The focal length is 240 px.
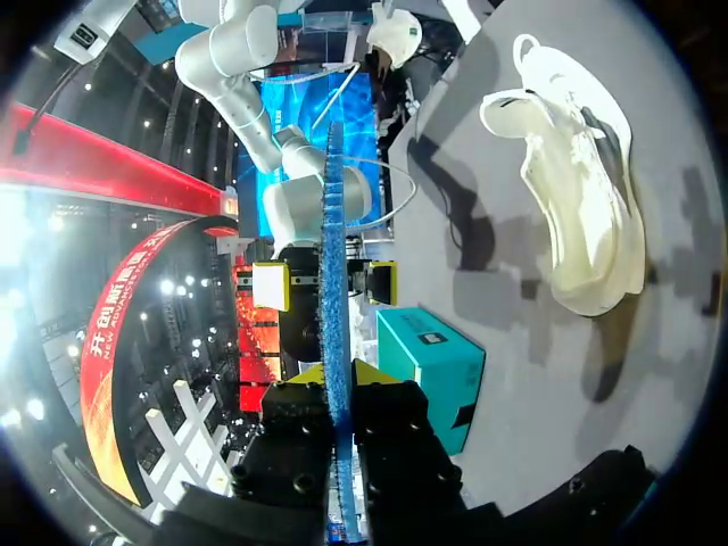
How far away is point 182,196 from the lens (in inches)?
149.78

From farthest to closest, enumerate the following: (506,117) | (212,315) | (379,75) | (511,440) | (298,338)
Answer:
(212,315) > (379,75) > (511,440) > (298,338) > (506,117)

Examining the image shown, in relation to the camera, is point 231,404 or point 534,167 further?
point 231,404

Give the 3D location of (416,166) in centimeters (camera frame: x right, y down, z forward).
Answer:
(18.6, -32.5, 67.5)

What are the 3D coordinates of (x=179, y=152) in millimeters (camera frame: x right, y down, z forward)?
(-4076, -2746, 3912)

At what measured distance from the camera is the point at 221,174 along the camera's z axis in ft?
18.212

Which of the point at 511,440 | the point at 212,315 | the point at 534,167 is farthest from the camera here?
the point at 212,315

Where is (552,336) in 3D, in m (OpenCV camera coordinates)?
(0.262, 0.086, 0.235)

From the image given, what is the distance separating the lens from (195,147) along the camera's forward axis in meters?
4.389

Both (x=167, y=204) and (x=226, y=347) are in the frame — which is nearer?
(x=167, y=204)

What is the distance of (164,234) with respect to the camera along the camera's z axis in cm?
364.1

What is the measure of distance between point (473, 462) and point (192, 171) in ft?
21.481

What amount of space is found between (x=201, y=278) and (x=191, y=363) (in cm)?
218.6

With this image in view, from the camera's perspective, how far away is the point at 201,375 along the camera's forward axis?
4814mm

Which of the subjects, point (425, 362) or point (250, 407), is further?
point (250, 407)

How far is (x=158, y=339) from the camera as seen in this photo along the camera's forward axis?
142.50 inches

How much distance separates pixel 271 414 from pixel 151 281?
5.373 meters

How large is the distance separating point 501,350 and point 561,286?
0.265 metres

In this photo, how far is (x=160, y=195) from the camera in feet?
10.476

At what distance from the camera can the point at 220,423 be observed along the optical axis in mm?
4997

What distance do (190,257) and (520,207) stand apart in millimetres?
6176

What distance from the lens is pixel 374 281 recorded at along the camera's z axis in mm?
204

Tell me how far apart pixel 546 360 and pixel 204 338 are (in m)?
6.694
